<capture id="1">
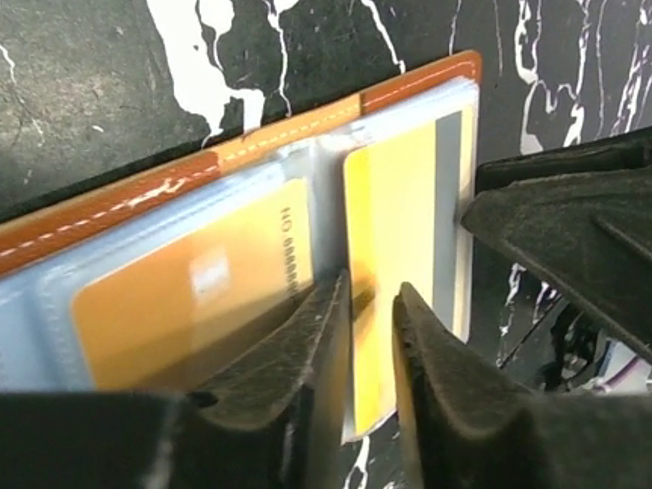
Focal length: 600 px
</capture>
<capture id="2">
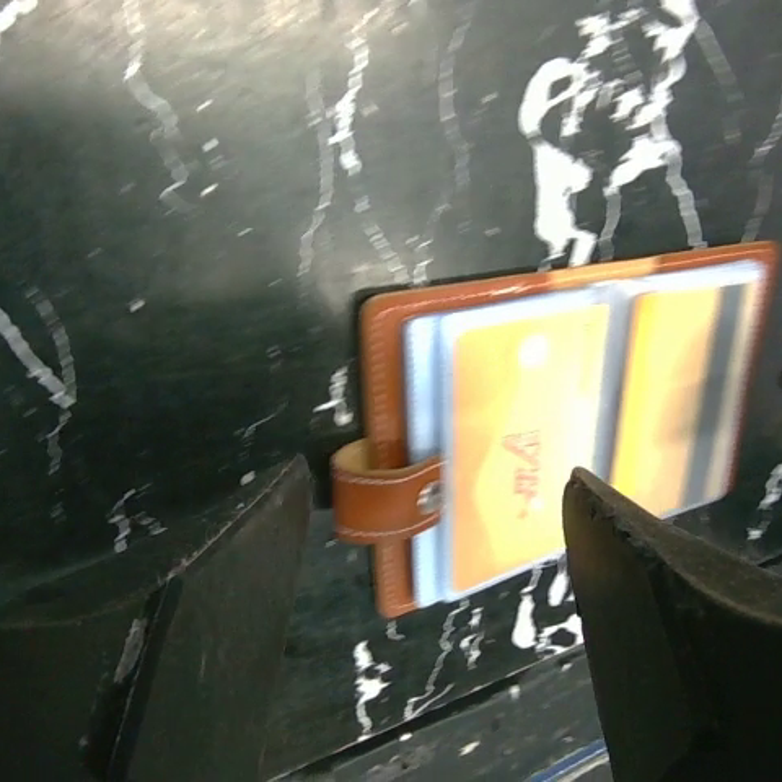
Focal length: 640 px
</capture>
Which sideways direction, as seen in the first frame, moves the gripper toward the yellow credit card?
left
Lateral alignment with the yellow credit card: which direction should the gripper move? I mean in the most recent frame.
right
